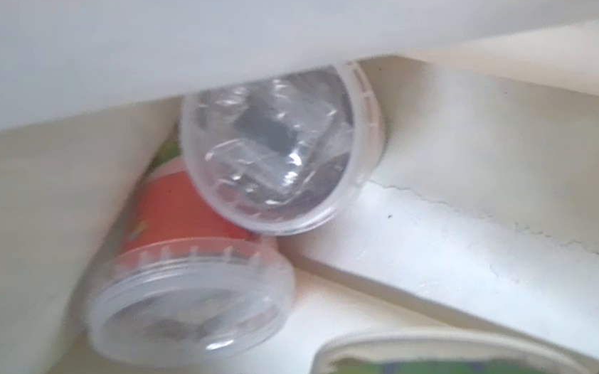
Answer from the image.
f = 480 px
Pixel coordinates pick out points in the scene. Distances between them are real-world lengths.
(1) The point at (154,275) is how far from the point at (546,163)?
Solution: Around 0.157 meters, point to point.
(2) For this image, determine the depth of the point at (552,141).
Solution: Looks like 0.190 meters.
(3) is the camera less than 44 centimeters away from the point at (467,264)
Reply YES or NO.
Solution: YES
